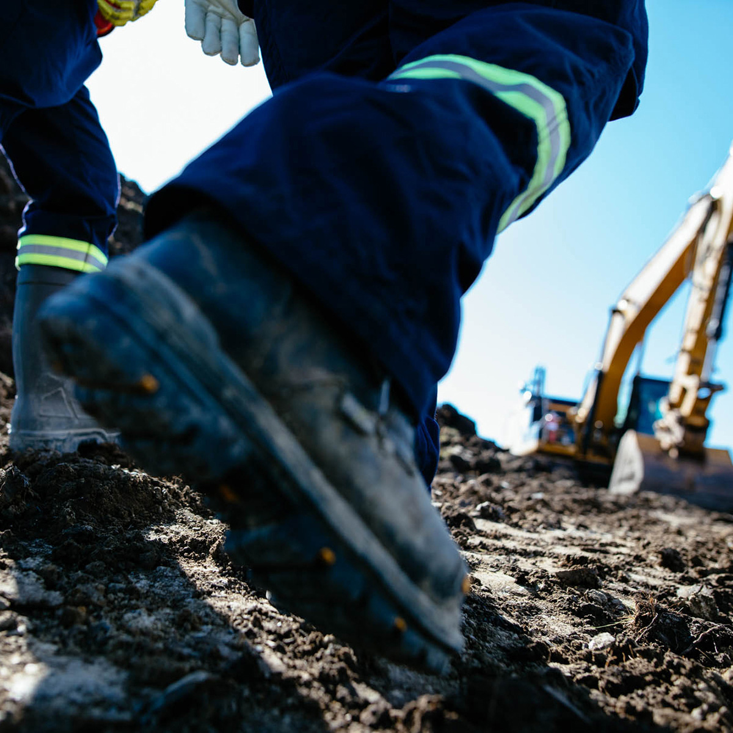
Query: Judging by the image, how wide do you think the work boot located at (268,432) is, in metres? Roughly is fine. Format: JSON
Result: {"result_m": 0.13}
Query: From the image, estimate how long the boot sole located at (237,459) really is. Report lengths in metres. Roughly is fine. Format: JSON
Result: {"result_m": 0.31}
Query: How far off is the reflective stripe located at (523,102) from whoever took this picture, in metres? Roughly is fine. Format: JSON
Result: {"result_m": 0.60}
